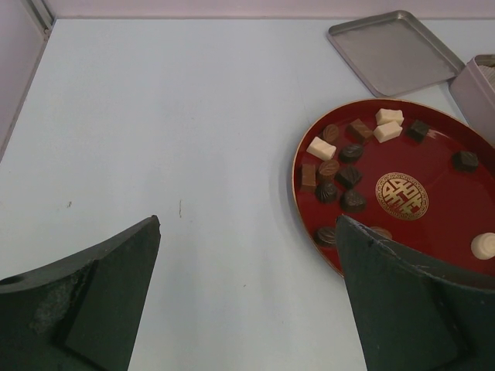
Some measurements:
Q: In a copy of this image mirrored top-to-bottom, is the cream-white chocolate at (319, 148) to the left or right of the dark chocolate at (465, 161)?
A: left
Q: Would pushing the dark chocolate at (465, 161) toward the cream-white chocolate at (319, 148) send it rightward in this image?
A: no
